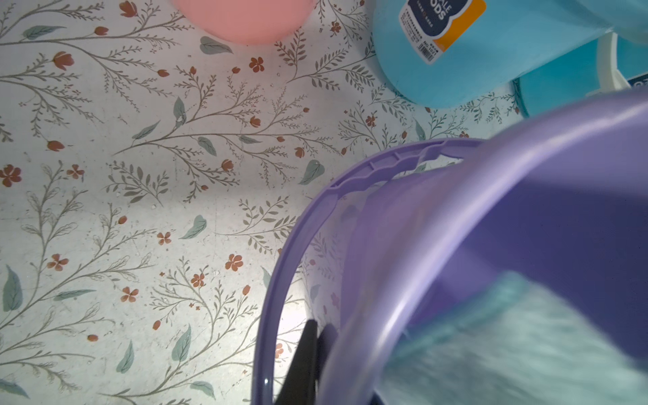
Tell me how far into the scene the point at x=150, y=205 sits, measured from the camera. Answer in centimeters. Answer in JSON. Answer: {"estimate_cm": 21.7}
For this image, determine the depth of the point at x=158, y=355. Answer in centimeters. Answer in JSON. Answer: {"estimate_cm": 21.1}
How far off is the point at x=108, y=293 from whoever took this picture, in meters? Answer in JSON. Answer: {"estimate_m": 0.205}
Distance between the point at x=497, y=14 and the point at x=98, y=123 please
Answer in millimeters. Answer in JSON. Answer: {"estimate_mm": 336}
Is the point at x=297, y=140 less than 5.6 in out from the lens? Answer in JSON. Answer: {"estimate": false}
